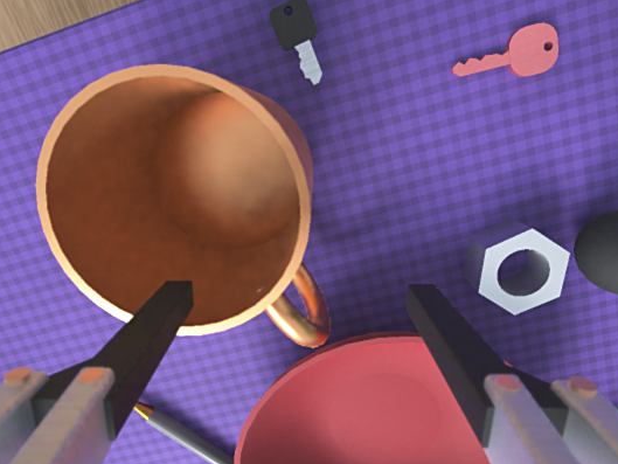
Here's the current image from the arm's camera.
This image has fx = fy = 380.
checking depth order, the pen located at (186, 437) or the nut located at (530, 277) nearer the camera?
The nut
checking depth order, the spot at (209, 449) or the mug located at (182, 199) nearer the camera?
The mug located at (182, 199)
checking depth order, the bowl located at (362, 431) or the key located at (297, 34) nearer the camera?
The key
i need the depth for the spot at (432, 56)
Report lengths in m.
0.176 metres
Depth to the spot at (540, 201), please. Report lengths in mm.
195 millimetres
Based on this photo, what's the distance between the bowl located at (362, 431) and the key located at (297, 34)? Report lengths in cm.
22.3 centimetres
